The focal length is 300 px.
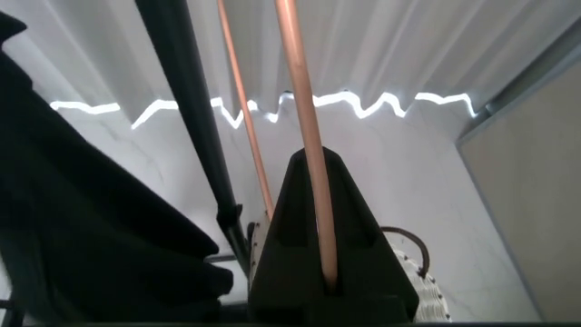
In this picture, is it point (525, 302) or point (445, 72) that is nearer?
point (525, 302)

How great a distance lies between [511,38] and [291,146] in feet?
3.225

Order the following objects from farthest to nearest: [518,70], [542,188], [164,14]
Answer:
[518,70], [542,188], [164,14]

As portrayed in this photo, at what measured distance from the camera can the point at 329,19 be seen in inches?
40.26

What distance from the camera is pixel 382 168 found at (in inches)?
50.61

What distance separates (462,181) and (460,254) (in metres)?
0.331

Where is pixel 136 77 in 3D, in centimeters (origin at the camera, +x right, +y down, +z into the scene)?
(-58.3, -31.9, 111.9)

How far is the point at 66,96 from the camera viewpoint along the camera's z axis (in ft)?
3.903

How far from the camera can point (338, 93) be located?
4.610 ft

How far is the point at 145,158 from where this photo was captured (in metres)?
1.192

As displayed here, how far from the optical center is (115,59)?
1.019 metres

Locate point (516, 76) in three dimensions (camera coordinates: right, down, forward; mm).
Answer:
(973, -361, 1250)

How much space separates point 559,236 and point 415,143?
0.609m

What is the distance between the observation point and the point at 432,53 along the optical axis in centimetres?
119.2

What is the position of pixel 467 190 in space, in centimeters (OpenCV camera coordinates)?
(77.6, 12.6, 126.8)

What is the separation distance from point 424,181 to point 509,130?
37.0 cm

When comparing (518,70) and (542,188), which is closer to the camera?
(542,188)

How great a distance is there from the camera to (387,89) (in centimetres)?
137.8

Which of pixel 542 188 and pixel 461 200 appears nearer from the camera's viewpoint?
pixel 542 188

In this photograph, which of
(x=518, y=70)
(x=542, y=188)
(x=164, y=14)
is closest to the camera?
(x=164, y=14)

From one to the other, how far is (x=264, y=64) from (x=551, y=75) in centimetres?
101.1

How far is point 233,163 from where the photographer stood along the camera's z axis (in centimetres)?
122.4

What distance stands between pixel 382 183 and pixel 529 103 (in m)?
0.603
